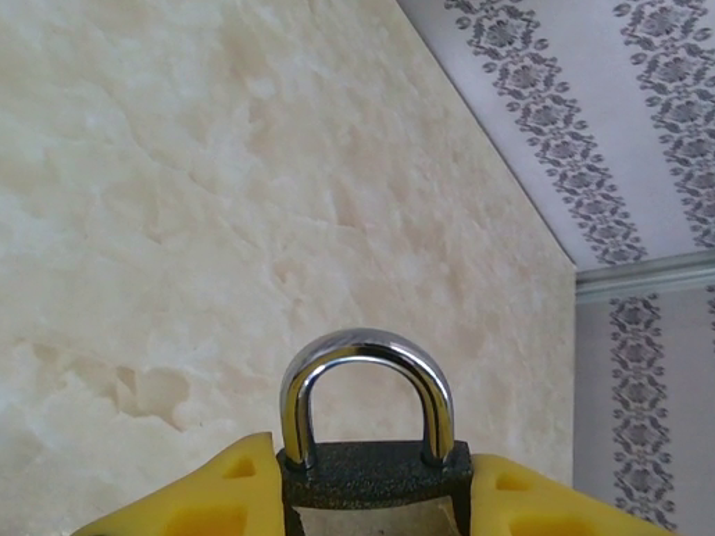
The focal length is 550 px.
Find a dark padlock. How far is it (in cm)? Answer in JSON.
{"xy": [378, 474], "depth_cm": 8.7}
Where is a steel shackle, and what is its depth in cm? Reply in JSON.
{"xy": [375, 346], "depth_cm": 8.6}
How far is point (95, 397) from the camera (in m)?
0.24
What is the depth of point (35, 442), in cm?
21.7
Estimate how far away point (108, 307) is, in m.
0.25
